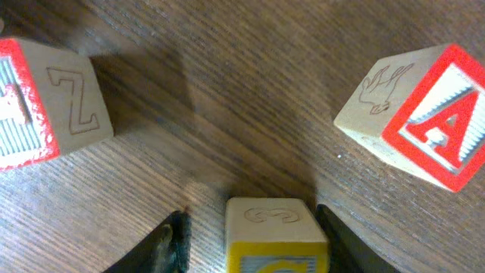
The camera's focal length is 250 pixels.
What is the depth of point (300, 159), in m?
0.097
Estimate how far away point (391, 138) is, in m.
0.066
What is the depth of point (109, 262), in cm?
10.1
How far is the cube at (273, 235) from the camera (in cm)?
7.4
